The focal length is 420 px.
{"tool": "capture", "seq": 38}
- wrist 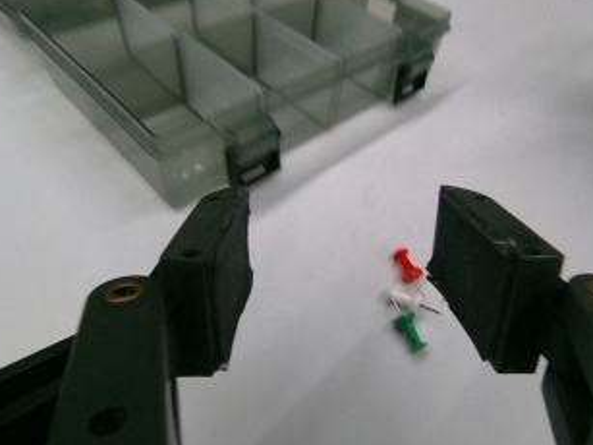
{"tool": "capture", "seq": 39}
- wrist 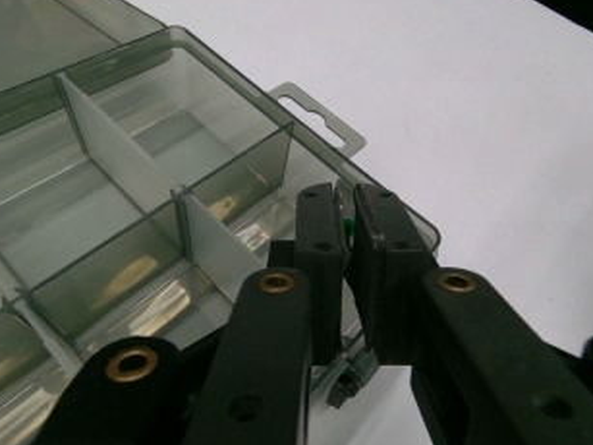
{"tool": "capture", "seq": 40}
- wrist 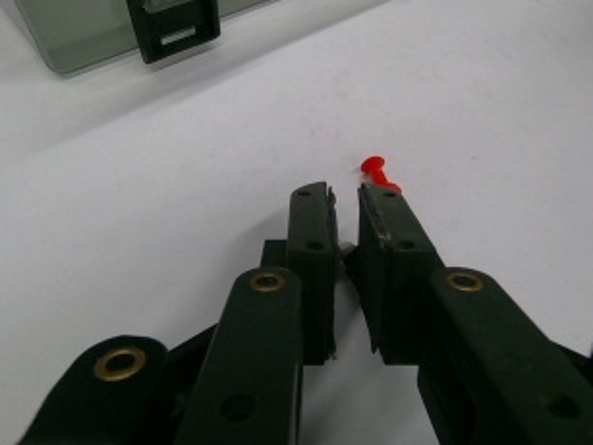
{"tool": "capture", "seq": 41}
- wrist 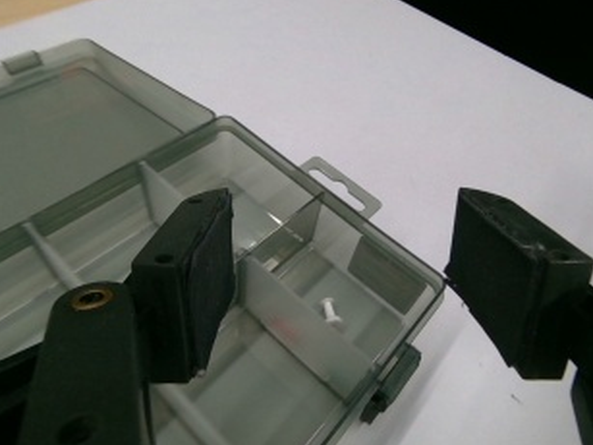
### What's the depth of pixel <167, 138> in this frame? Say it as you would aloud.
Two hundred thirty-eight millimetres

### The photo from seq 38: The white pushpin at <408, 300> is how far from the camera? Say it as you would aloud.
One hundred sixty-three millimetres

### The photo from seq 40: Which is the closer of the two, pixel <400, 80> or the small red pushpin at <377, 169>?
The small red pushpin at <377, 169>

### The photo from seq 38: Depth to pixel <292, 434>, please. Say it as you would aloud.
One hundred thirty-one millimetres

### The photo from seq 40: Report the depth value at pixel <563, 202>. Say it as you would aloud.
One hundred thirty-three millimetres

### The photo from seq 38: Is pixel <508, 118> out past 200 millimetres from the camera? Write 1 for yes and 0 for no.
1

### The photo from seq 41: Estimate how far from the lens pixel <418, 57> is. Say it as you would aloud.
Three hundred forty-five millimetres

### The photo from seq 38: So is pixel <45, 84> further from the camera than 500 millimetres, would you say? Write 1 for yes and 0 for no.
0

